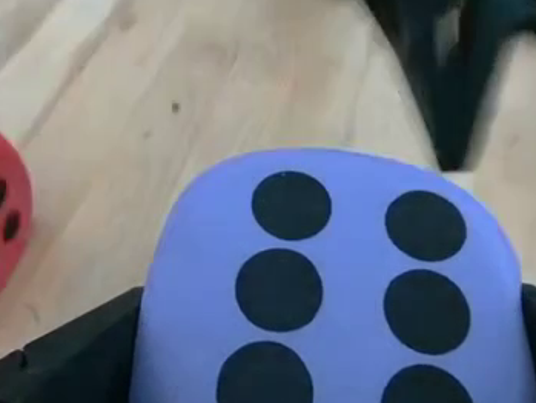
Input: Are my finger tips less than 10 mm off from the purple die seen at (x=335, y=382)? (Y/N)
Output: N
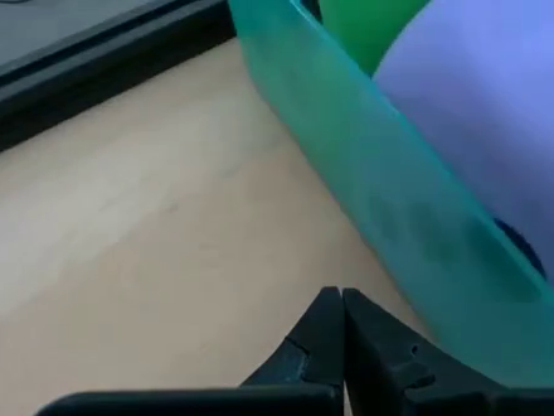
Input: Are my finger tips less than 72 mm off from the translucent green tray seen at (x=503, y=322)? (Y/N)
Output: Y
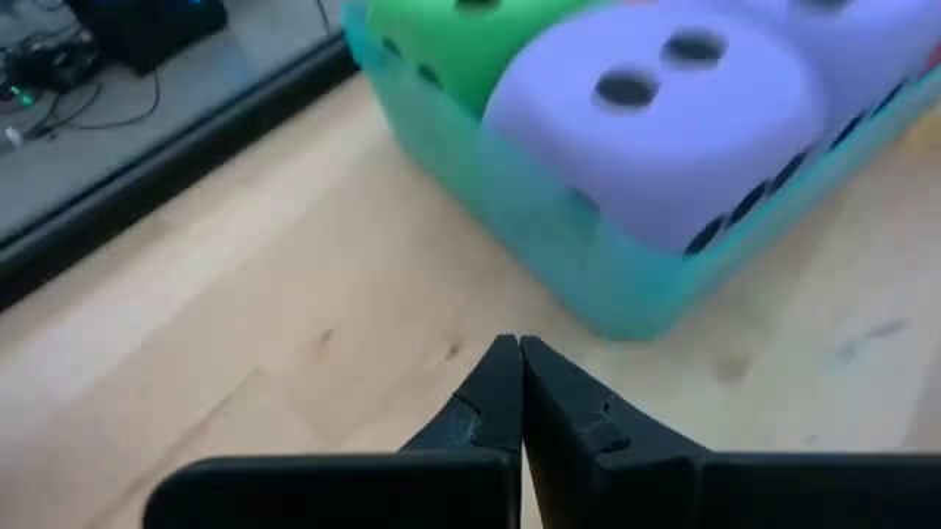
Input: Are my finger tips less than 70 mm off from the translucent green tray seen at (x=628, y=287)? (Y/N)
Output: Y
